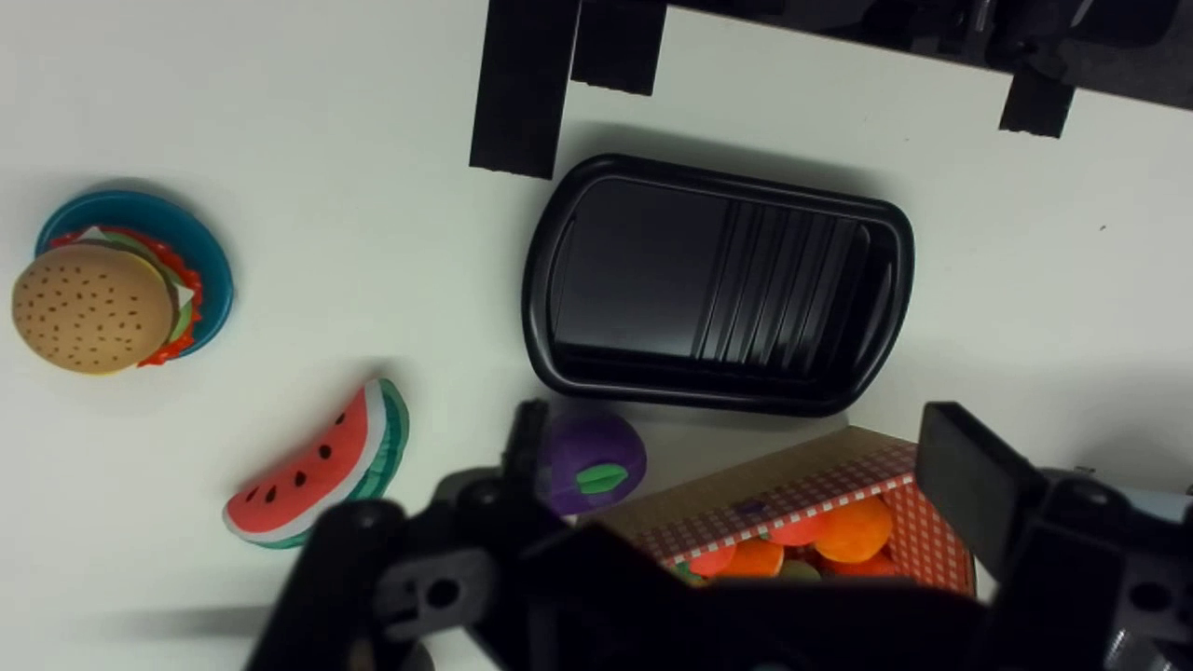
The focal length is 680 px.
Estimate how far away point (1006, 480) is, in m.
0.126
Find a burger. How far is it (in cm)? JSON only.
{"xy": [93, 308], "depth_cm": 35.3}
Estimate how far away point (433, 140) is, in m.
0.410
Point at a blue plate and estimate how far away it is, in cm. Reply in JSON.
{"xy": [217, 279], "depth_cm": 40.6}
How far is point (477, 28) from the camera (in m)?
0.395
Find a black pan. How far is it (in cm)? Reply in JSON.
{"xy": [689, 279], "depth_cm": 45.3}
